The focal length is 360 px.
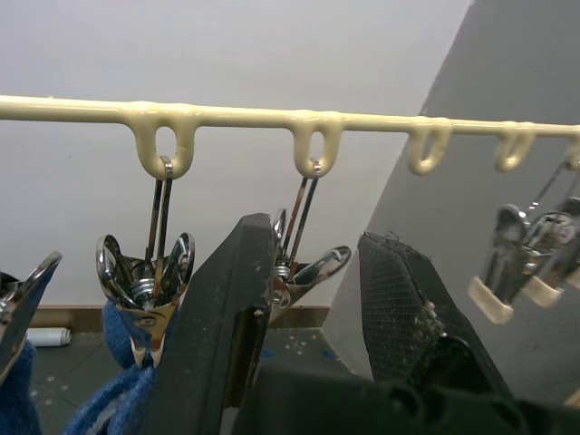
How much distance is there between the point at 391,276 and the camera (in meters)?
0.082

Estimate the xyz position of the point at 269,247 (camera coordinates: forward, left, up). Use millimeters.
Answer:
(80, 5, -7)

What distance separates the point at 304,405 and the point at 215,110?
0.097 metres

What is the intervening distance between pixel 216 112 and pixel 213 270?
0.063 m

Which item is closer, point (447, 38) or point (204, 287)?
point (204, 287)

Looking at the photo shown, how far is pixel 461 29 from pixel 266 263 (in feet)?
3.030

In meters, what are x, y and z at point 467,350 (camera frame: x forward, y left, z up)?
(0.062, -0.031, -0.023)

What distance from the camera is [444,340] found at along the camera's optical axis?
63mm

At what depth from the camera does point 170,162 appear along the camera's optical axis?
0.122 meters

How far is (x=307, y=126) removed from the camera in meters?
0.124

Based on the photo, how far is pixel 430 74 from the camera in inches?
33.30

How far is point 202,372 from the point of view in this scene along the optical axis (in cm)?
5.8

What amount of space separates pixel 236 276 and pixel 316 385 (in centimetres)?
2.6

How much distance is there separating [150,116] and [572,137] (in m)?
0.205

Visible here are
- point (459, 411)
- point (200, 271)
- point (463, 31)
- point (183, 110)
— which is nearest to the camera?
point (459, 411)

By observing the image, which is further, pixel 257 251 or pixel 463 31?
pixel 463 31

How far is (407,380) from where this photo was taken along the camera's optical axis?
0.066m

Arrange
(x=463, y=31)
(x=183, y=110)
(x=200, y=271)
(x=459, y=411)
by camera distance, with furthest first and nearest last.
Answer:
(x=463, y=31), (x=183, y=110), (x=200, y=271), (x=459, y=411)

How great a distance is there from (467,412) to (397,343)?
2.1 centimetres

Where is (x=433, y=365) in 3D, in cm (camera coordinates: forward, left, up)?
(6.4, -2.6, -2.7)

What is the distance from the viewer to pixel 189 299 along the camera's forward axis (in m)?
0.068

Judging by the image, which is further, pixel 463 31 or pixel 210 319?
pixel 463 31

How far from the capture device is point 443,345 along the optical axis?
6.3cm
